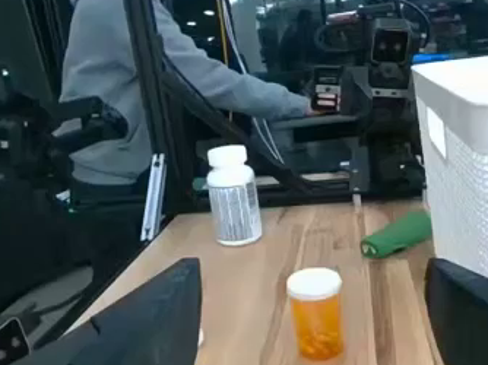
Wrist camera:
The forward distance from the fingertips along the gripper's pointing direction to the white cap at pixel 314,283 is 0.238 metres.
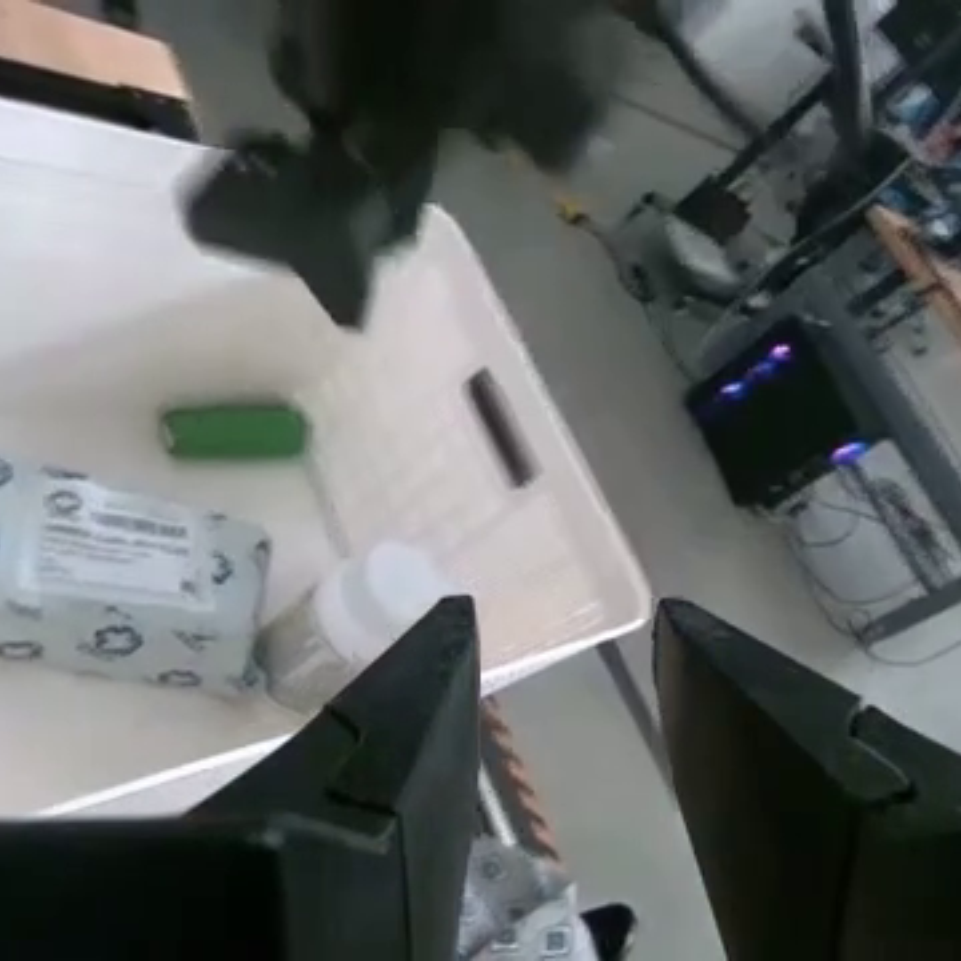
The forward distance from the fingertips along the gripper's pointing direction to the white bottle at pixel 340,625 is 0.321 metres.
